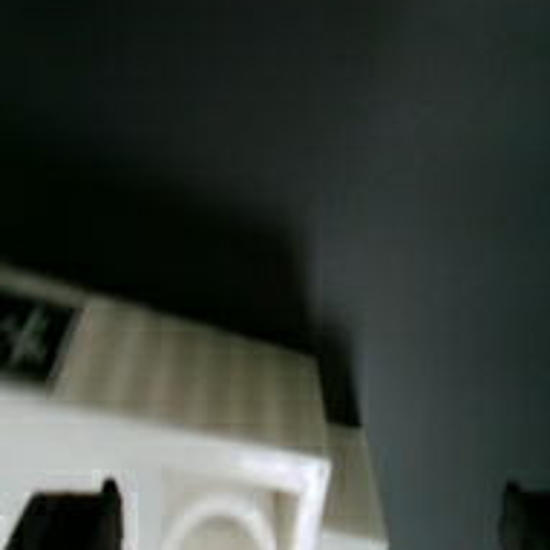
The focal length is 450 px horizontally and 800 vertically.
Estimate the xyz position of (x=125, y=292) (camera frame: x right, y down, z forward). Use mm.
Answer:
(-45, 3, 136)

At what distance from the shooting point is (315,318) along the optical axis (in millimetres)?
143

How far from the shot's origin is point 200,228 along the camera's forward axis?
133 millimetres

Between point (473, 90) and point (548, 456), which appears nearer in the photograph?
point (473, 90)

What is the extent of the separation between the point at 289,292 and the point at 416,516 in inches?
2.85

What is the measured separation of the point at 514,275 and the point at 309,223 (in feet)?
0.223

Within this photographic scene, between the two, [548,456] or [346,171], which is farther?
[548,456]

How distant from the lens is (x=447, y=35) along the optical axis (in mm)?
125

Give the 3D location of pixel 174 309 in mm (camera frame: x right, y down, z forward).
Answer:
(-31, 6, 139)

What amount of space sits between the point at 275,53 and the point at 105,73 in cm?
4.5

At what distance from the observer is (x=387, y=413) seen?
0.155 meters

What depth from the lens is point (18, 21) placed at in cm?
11.7

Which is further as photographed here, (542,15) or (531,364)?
(531,364)

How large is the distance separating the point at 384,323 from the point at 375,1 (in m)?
0.056

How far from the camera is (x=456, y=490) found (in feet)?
0.544

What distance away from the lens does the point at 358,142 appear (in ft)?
0.427

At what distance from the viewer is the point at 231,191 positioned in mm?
130

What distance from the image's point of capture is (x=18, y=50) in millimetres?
118

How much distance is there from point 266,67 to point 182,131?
2.5cm

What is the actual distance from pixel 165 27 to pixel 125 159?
0.024 meters

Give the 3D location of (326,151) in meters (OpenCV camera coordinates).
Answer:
(0.015, -0.020, 0.130)
